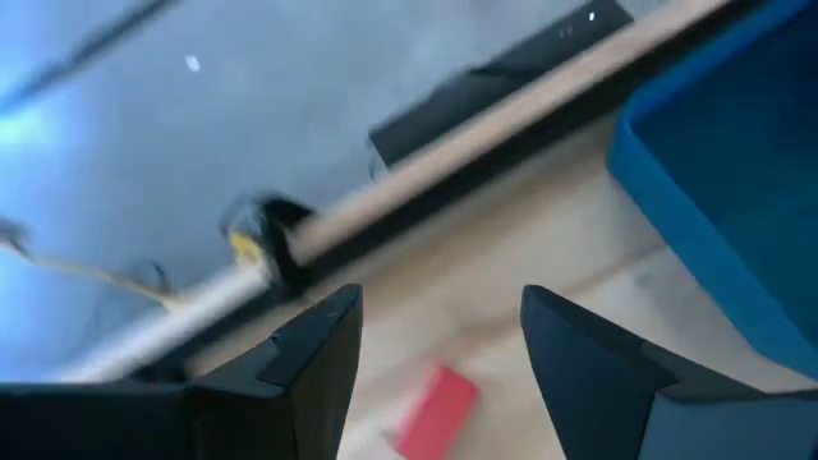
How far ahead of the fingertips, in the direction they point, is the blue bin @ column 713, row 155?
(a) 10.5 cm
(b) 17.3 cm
b

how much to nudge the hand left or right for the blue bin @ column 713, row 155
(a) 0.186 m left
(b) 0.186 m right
b

